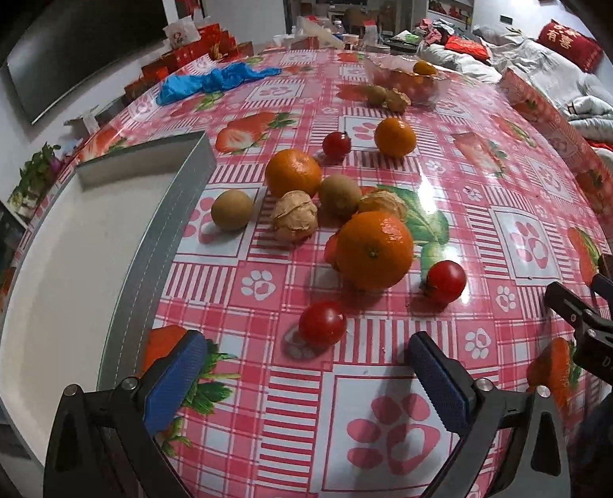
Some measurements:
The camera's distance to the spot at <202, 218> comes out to 164 millimetres.
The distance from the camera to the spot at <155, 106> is 323 millimetres.
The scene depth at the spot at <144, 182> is 195 millimetres.
